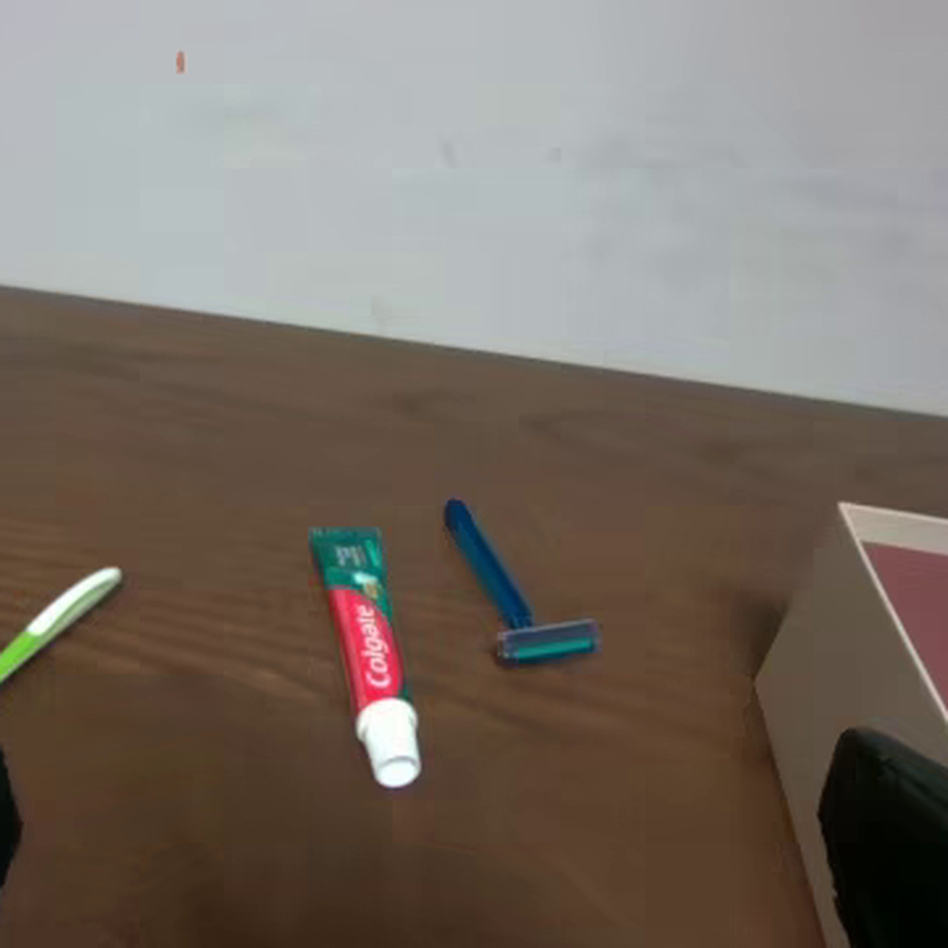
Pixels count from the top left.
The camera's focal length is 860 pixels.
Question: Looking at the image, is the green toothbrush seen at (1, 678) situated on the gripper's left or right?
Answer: Left, no doubt.

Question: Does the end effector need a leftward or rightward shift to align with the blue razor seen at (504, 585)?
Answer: Going by the photo, right.

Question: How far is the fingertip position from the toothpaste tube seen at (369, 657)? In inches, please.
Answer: I'd put it at 9.1 in.

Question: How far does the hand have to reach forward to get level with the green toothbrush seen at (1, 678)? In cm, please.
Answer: About 17.6 cm along the axis.

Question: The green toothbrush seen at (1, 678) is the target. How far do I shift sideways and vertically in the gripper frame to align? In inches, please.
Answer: Move the gripper 5.7 in to the left and 5.2 in down.

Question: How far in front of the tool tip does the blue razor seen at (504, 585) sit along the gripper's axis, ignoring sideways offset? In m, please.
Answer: It's 0.250 m.

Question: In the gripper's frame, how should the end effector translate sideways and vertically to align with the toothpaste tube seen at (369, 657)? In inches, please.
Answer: To center the toothpaste tube seen at (369, 657) on the tool axis, the gripper moves 0.4 in to the left and 5.2 in down.

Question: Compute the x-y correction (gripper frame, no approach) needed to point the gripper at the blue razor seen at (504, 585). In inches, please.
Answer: To line the gripper up with the blue razor seen at (504, 585) in its own frame, it should move 1.8 in to the right and 5.5 in down.

